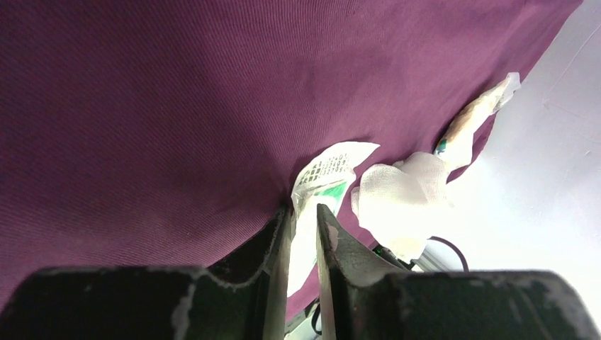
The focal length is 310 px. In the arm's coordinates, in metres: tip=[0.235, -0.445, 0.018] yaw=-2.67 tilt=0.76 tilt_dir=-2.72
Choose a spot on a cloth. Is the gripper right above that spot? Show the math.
Cloth: pixel (178, 99)
Going straight down, the gripper lands at: (301, 209)
Offset right in the image: about -0.035 m
Offset up in the image: about 0.086 m
Image right, in the arm's axes = (cos(yaw), sin(yaw)) = (cos(-2.67), sin(-2.67)) = (-0.891, -0.454)
Image up, in the arm's axes = (-sin(yaw), cos(yaw)) = (0.454, -0.891)
Move = offset right * image right + offset up * image up = -0.035 * (-0.891, -0.454) + 0.086 * (0.454, -0.891) = (0.070, -0.061) m
Goal = tip + move = (0.235, -0.445) + (0.070, -0.061) = (0.305, -0.506) m
Distance to move = sqrt(0.070^2 + (-0.061)^2) = 0.093 m
Lined up (within 0.02 m)? 0.093 >= 0.02, so no
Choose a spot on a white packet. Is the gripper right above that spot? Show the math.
White packet: pixel (326, 177)
Going straight down, the gripper lands at: (301, 209)
Offset right in the image: about 0.017 m
Offset up in the image: about 0.009 m
Image right, in the arm's axes = (cos(yaw), sin(yaw)) = (cos(-2.67), sin(-2.67)) = (-0.891, -0.454)
Image up, in the arm's axes = (-sin(yaw), cos(yaw)) = (0.454, -0.891)
Move = offset right * image right + offset up * image up = 0.017 * (-0.891, -0.454) + 0.009 * (0.454, -0.891) = (-0.011, -0.016) m
Goal = tip + move = (0.235, -0.445) + (-0.011, -0.016) = (0.224, -0.461) m
Distance to move = sqrt((-0.011)^2 + (-0.016)^2) = 0.019 m
Lined up (within 0.02 m)? 0.019 < 0.02, so yes
